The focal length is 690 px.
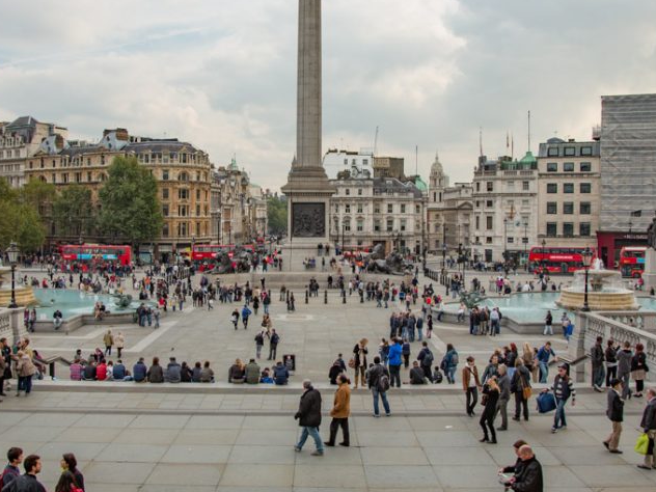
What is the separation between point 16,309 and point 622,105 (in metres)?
71.8

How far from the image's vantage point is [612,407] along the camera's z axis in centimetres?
1255

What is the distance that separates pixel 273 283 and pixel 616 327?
3650cm

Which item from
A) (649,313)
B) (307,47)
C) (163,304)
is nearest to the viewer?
(649,313)

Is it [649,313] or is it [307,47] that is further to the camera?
[307,47]

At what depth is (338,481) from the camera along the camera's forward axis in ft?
37.7

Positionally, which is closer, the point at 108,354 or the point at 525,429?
the point at 525,429

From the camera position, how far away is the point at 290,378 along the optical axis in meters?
22.7

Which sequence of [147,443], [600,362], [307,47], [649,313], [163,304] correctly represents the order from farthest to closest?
1. [307,47]
2. [163,304]
3. [649,313]
4. [600,362]
5. [147,443]

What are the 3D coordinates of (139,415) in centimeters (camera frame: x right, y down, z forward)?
(-420, 378, 1542)

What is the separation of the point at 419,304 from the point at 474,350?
55.7 ft

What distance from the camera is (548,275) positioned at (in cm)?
6530

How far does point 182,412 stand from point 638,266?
60815 millimetres

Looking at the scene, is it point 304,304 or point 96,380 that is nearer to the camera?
point 96,380

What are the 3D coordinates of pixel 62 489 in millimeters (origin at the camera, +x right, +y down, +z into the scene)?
(-3171, 2908, 8271)

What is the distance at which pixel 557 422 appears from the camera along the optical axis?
14.3m

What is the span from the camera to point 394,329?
29797 mm

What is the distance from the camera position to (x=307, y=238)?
62.6m

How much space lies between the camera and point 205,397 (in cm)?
1712

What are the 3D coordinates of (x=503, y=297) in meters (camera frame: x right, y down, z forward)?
(12.29, 3.58, 48.51)

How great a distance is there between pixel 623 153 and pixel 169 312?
59734 millimetres

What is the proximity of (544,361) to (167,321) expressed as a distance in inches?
885

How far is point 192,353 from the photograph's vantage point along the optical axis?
27.5m
